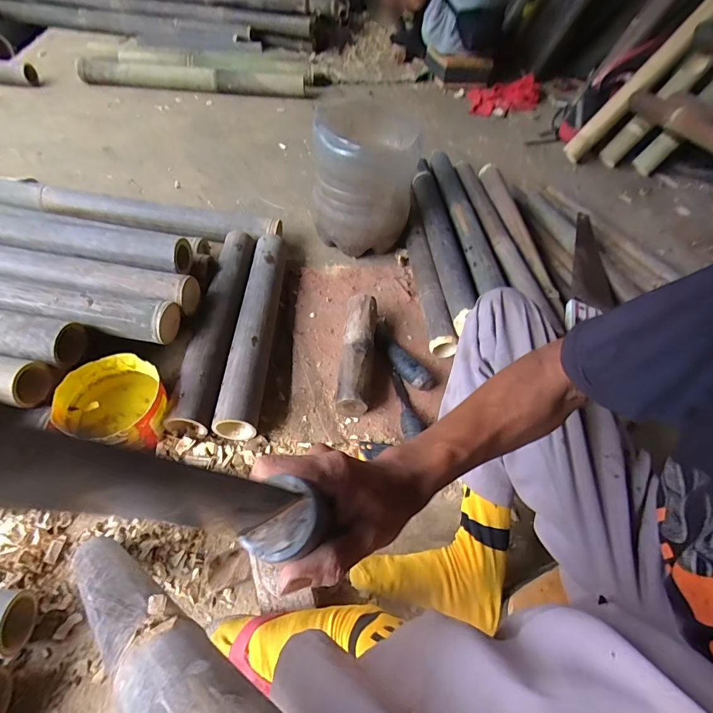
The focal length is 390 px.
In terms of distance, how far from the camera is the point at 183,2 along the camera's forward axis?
6.296 ft

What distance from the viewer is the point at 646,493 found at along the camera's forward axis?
1.401 feet

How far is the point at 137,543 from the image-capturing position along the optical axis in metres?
0.561

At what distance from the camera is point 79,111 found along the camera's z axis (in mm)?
1345

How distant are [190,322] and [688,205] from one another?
1.332 m

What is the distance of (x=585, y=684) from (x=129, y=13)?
2740mm

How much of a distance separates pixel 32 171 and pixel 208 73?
0.797m

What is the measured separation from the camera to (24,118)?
1.274 metres

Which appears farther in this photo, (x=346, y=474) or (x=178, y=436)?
(x=178, y=436)

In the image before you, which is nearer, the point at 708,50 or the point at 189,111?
the point at 708,50

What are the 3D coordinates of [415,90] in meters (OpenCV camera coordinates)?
(0.267, -1.203, 1.785)

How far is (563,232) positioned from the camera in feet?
3.174

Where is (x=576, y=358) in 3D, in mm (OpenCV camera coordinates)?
(170, 2, 305)

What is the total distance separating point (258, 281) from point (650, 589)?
755 millimetres

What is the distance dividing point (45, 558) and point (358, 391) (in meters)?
0.498

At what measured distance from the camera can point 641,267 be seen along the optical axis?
92.1 cm

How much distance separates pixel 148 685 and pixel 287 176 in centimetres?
124.0

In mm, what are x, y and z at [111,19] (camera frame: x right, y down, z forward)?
(-1198, -1645, 1928)

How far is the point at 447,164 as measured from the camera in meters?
1.093

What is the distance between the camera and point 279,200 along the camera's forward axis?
1.140m

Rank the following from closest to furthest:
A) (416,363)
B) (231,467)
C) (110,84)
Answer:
(231,467) → (416,363) → (110,84)

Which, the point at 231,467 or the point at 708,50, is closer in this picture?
the point at 231,467

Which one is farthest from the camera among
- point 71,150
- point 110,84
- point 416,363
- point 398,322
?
point 110,84
